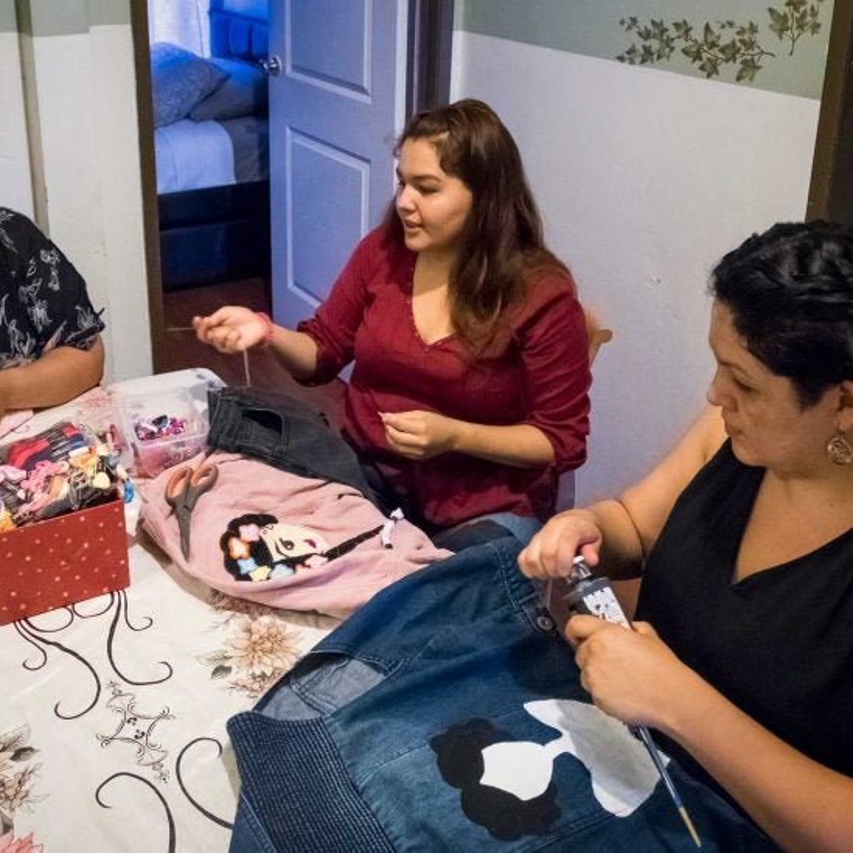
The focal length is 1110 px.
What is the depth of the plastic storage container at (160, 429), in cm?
158.8
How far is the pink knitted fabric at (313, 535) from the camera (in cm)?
139.4
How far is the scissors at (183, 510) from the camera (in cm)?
143.5
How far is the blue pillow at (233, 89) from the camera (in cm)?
464.8
